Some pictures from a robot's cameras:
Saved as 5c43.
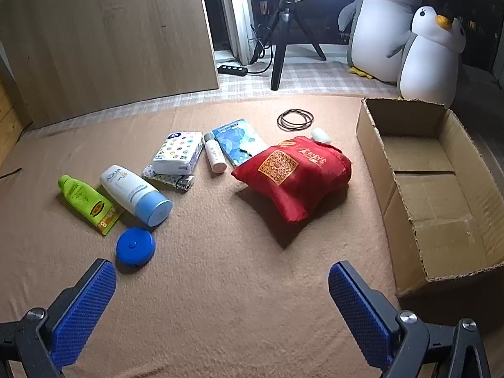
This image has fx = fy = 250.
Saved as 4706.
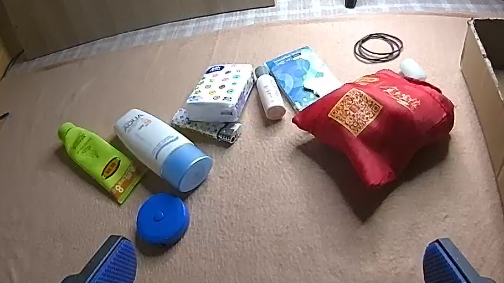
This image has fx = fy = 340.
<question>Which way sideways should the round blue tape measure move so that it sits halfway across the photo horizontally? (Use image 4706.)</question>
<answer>right</answer>
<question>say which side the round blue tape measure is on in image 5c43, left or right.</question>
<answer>left</answer>
